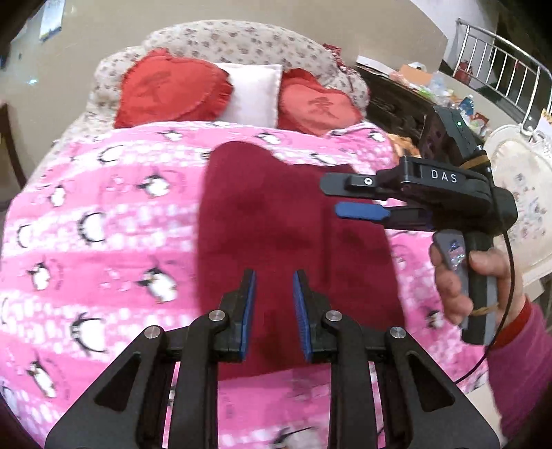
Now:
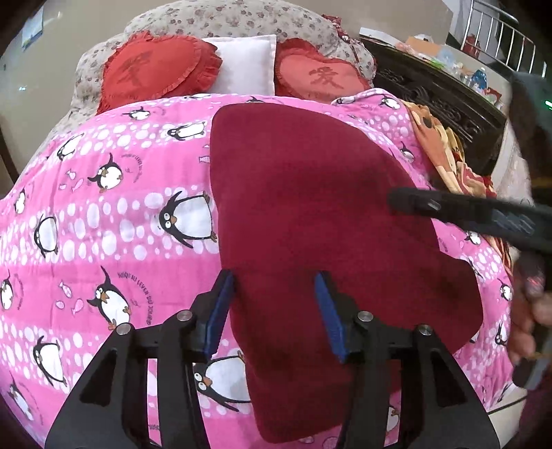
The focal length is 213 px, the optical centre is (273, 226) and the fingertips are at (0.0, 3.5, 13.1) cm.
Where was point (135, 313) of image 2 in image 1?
[181, 290]
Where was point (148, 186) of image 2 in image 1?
[193, 197]
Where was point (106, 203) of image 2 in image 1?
[156, 207]
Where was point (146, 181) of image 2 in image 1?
[191, 193]
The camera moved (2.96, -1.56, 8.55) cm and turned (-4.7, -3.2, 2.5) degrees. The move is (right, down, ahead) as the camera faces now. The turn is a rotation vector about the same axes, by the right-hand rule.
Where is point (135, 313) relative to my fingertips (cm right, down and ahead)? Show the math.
In image 1: (181, 290)
Lens distortion: too large to triangulate
Depth by eye ≈ 14.4 cm
Right of the camera ≈ -11.9 cm
Down from the camera ≈ 7.5 cm
From the fingertips = (right, down, depth) - fingertips = (-11.9, 7.5, 14.4) - (0.0, 3.5, 13.1) = (-11.9, 4.0, 1.3) cm
Would closing now pinch that exact spot? no
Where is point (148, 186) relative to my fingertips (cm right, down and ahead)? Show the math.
In image 1: (193, 197)
Lens distortion: too large to triangulate
Depth by eye ≈ 17.9 cm
Right of the camera ≈ -12.2 cm
Down from the camera ≈ -3.9 cm
From the fingertips = (right, down, depth) - fingertips = (-12.2, -3.9, 17.9) - (0.0, 3.5, 13.1) = (-12.2, -7.4, 4.8) cm
Would closing now pinch that exact spot? no
